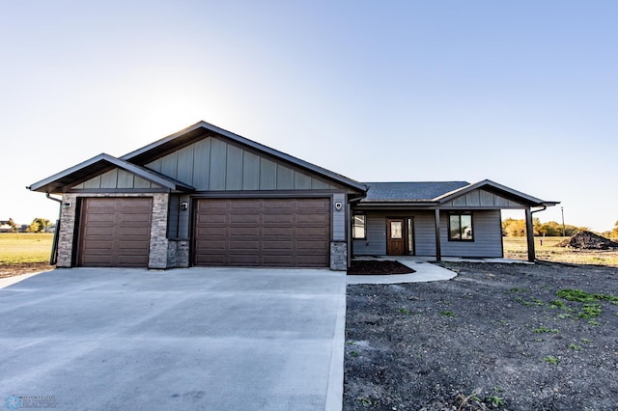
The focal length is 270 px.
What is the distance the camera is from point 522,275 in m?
8.46

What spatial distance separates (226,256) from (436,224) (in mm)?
8750

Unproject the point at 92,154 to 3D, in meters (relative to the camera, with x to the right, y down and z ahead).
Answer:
(-6.83, -1.60, 8.62)

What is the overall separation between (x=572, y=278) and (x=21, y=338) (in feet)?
39.7

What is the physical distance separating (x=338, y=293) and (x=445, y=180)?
1539cm

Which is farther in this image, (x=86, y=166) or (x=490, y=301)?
(x=86, y=166)

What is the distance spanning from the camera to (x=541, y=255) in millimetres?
15805

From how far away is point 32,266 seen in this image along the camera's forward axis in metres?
9.39

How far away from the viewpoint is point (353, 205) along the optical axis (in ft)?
41.2

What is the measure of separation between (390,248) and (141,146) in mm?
11832

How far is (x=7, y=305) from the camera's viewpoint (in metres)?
4.67

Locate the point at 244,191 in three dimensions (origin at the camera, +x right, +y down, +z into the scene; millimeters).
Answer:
(-2181, -476, 9297)

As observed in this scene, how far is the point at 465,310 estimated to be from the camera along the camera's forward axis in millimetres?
4688

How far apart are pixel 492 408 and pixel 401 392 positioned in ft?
2.11

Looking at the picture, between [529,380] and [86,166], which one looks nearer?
[529,380]

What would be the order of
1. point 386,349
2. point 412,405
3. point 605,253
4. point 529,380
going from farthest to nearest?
point 605,253 > point 386,349 > point 529,380 > point 412,405

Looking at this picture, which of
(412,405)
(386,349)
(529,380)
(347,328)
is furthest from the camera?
(347,328)

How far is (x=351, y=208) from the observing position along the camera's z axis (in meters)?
13.0

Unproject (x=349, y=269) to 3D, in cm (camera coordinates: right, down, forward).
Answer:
(130, 208, 886)

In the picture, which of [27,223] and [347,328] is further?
[27,223]

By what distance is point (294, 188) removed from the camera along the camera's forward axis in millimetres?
9102

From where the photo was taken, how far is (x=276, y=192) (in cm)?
917

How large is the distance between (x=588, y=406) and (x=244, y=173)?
8.87m
